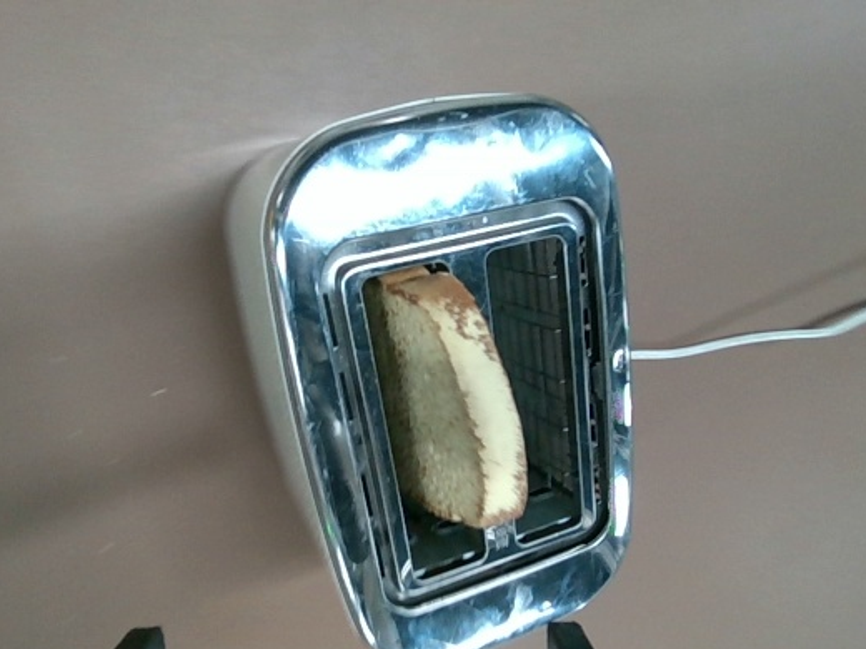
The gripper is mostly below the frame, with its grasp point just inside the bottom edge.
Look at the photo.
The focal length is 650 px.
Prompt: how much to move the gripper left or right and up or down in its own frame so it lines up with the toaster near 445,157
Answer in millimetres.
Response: Go 28 millimetres right and 140 millimetres up.

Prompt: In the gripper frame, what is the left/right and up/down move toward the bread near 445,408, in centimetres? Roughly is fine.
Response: Shift 3 centimetres right and 5 centimetres up.

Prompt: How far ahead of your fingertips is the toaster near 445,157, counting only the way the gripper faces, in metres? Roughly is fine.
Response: Looks like 0.09 metres.

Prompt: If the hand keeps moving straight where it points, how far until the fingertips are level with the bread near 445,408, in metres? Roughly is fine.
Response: That'd be 0.08 metres.

